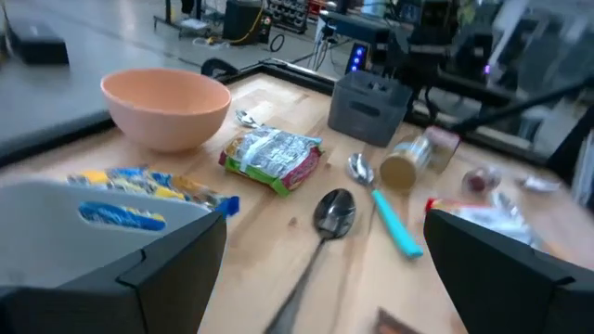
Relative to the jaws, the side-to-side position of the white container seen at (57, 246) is 182mm left.
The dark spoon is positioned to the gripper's right.
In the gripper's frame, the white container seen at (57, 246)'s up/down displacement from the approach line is 67mm down.
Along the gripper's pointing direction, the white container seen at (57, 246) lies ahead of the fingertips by 82mm.
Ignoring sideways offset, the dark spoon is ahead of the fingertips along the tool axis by 208mm.
